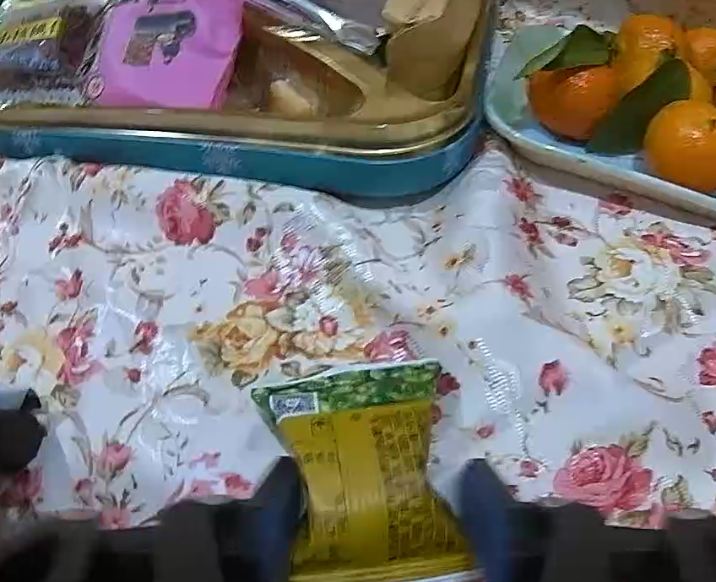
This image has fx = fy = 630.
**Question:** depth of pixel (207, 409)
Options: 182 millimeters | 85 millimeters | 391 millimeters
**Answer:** 182 millimeters

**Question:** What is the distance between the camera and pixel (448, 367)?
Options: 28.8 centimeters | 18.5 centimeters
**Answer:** 18.5 centimeters

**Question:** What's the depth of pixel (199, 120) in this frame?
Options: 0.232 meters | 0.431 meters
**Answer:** 0.232 meters

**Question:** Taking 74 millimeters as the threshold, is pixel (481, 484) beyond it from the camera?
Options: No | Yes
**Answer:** Yes

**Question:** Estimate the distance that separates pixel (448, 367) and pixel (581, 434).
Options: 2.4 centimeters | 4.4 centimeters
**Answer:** 4.4 centimeters

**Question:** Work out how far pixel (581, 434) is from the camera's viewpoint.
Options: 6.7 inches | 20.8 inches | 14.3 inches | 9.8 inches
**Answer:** 6.7 inches

